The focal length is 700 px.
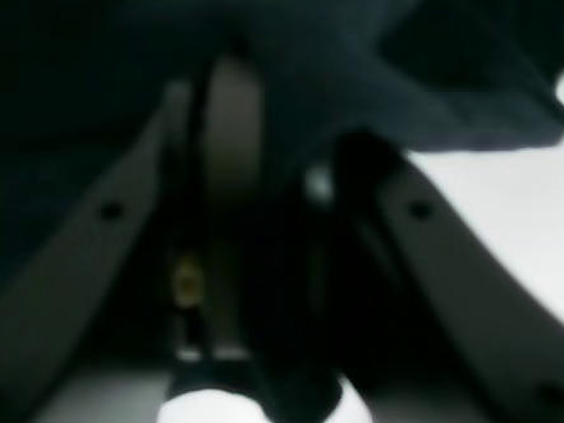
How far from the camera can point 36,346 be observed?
0.064 m

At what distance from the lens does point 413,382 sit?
0.076m

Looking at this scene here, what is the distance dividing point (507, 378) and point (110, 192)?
5.2cm

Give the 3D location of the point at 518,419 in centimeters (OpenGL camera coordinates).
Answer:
(1.9, -1.6, -5.7)

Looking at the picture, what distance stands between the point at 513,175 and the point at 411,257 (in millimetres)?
181

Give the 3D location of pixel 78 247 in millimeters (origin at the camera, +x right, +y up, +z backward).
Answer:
(-23, -4, -79)

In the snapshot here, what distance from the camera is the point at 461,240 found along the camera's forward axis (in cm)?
7.9

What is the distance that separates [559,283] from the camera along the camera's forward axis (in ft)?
0.782

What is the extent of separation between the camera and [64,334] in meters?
0.066

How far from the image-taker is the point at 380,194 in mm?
87

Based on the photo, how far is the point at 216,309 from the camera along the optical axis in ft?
0.335

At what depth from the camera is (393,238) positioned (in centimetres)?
8.0

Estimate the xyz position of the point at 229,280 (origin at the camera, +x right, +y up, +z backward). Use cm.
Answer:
(-0.8, -1.0, -10.1)

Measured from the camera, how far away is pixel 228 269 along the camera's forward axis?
101 mm
